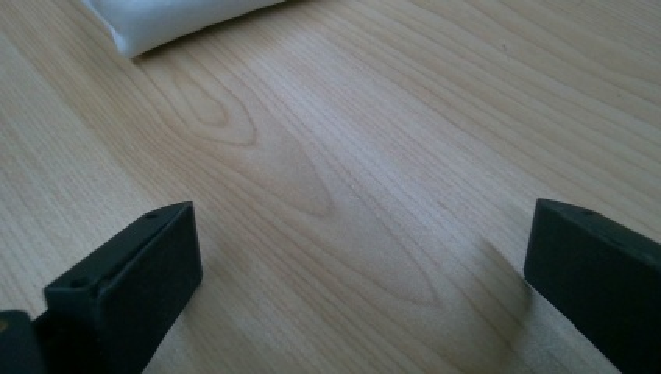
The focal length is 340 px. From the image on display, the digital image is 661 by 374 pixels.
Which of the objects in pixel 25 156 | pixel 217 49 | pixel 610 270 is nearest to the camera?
pixel 610 270

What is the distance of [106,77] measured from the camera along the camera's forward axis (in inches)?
5.03

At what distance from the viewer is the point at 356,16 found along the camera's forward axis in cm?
14.6

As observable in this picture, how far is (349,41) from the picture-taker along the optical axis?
139 millimetres

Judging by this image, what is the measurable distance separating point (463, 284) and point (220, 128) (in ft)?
0.31

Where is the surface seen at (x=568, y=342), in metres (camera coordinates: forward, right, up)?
(0.091, 0.065, -0.042)

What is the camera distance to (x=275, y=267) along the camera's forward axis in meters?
0.10

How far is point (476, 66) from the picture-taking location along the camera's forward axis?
0.14m

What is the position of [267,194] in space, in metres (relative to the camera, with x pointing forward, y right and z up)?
(0.108, -0.020, -0.002)

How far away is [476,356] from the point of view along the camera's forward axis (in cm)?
9.0

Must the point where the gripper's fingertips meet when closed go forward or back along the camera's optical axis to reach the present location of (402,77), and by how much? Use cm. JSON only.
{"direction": "forward", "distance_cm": 1.9}

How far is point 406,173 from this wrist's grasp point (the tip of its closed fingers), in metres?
0.02

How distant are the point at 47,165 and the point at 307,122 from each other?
87 millimetres

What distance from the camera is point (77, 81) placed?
0.415 ft

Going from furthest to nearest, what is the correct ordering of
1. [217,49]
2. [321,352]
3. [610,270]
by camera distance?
[217,49] → [321,352] → [610,270]

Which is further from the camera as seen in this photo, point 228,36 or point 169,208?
point 228,36

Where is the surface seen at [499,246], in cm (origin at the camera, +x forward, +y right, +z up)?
(10.3, 5.2, -1.8)

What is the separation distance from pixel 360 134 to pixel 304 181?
27mm

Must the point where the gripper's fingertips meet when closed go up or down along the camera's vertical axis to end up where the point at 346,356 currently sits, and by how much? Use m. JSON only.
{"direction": "down", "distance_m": 0.038}

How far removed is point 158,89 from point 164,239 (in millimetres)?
81

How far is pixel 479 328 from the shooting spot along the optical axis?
0.09 m

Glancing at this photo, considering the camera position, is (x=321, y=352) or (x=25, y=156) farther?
(x=25, y=156)

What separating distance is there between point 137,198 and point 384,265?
7.9 centimetres

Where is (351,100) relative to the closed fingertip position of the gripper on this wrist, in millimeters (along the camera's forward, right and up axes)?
(13, -1, 38)

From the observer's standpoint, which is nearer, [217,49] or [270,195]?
[270,195]

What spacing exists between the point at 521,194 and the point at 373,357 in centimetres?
7.0

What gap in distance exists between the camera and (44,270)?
9.6 centimetres
